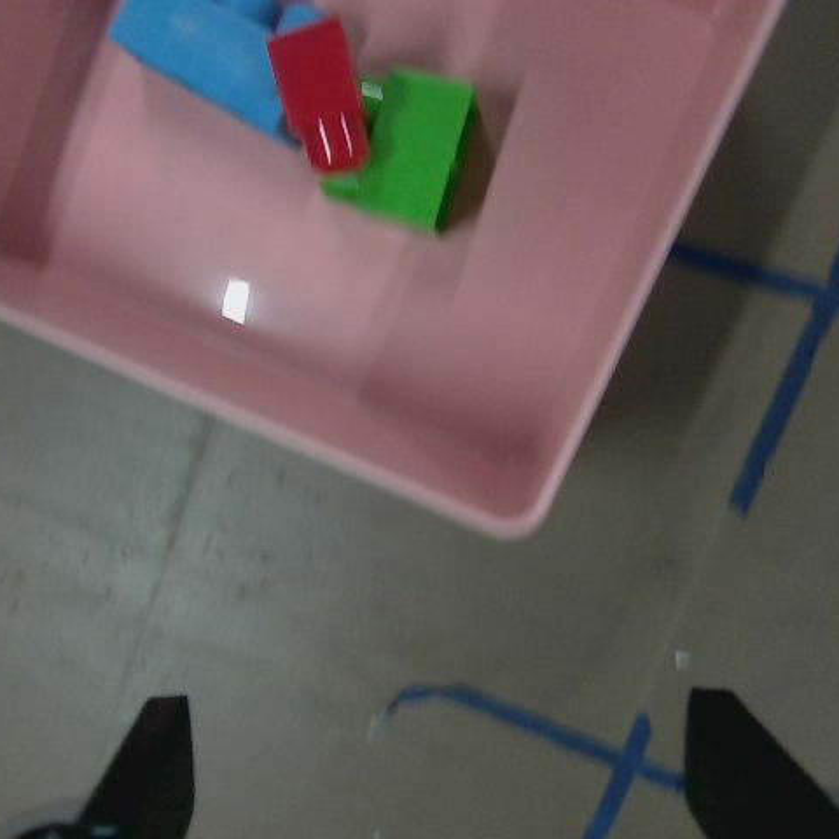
Relative to my fingertips, how far to the side is the red block seen at 313,69?
(A) 1.5 inches to the left (B) 1.5 inches to the right

A

Relative to my fingertips, how far to the side is the blue block seen at 205,44?
(A) 3.5 inches to the right (B) 3.5 inches to the left

B

Need depth of the blue block seen at 205,44 from the camera.
(A) 14.2 inches (B) 3.0 inches (C) 1.4 inches (D) 6.6 inches

A

State the up/down offset of the red block seen at 313,69 from the gripper's pointing line in the gripper frame.
(A) 7.1 inches up (B) 7.1 inches down

A

